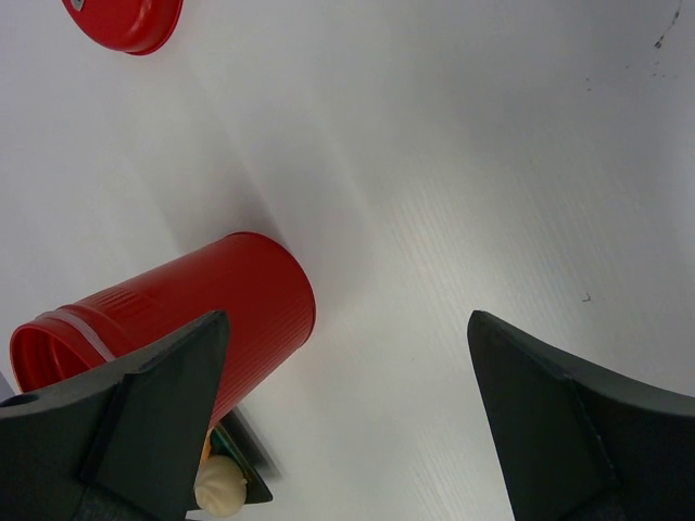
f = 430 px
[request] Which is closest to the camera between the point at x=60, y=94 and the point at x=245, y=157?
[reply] The point at x=245, y=157.
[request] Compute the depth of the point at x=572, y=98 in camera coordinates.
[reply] 0.195 meters.
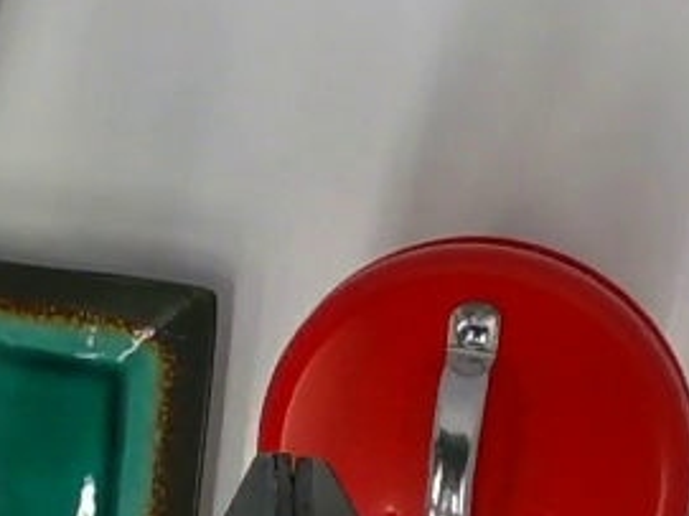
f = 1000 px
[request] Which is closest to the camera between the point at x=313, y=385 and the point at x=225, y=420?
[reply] The point at x=313, y=385.
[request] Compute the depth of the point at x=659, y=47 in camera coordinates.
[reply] 0.382 meters.
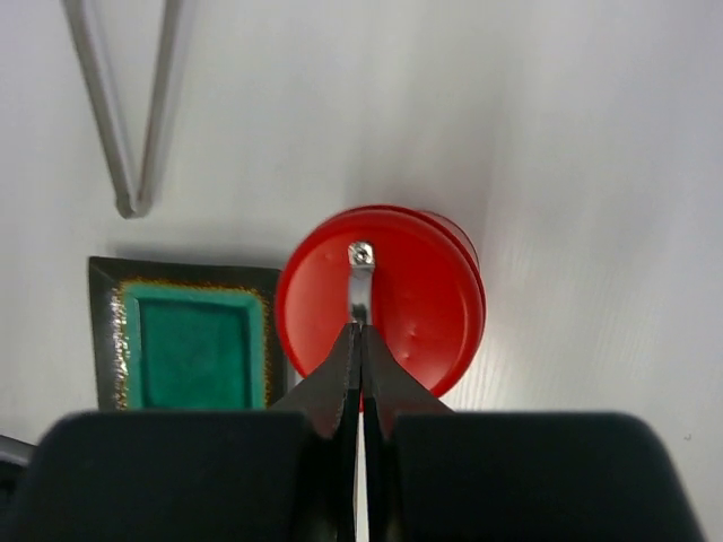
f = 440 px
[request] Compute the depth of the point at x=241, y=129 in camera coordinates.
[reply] 0.394 meters.
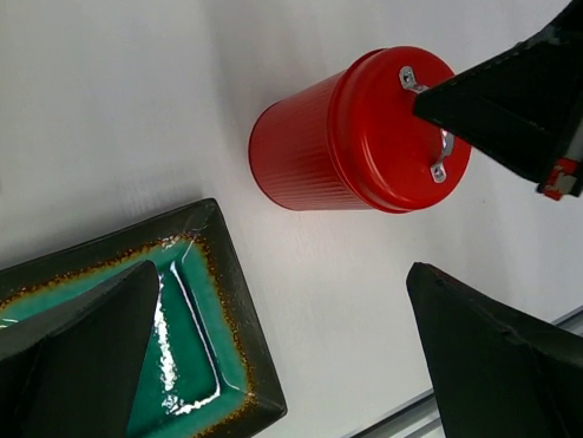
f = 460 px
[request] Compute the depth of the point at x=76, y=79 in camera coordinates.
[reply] 0.346 meters.
